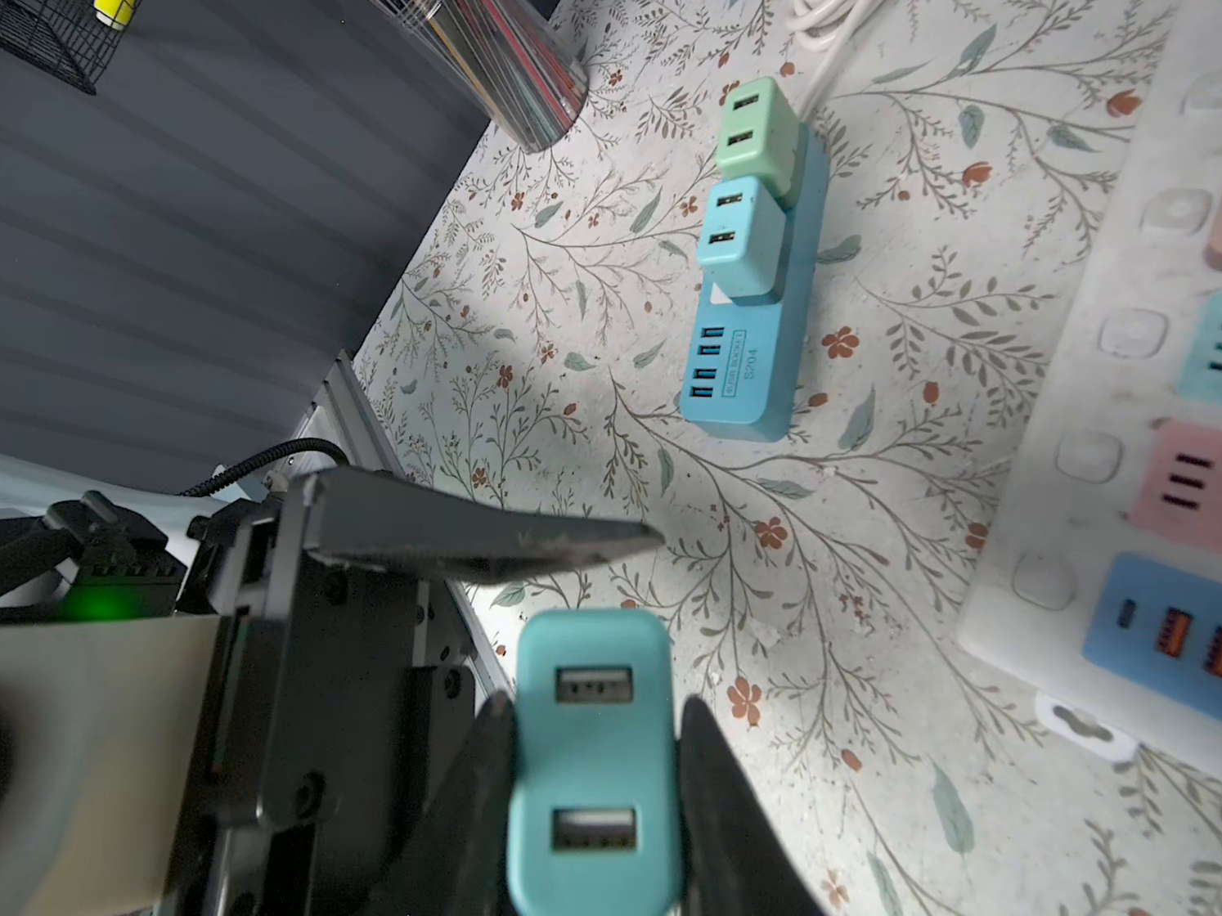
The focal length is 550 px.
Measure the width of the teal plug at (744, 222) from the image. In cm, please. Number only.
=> 3.9
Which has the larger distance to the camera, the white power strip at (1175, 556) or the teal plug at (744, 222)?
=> teal plug
